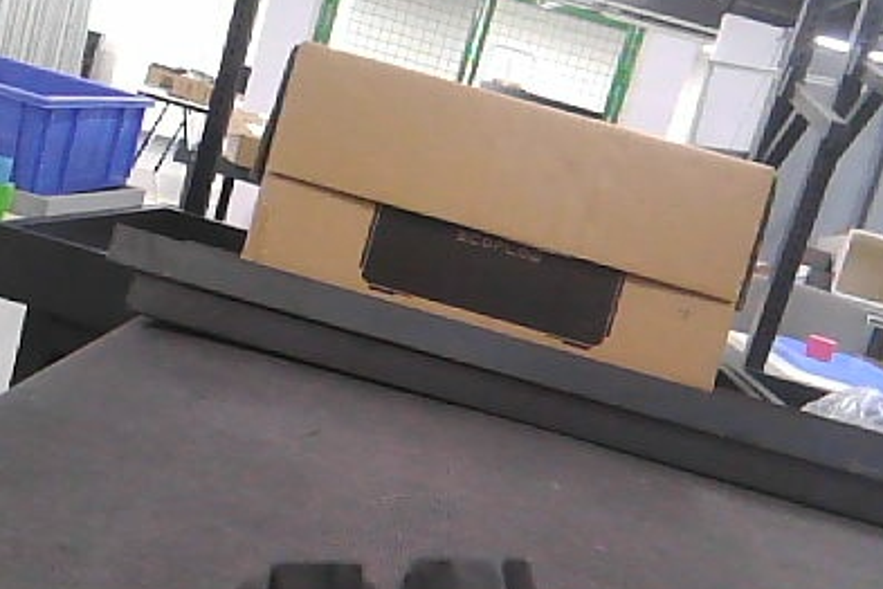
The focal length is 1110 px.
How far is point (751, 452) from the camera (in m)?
1.014
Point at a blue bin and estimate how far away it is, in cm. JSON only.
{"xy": [66, 129], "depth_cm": 165.6}
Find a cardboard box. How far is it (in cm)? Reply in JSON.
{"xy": [544, 225], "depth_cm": 102.1}
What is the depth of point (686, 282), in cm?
101.9
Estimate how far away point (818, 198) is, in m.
1.787
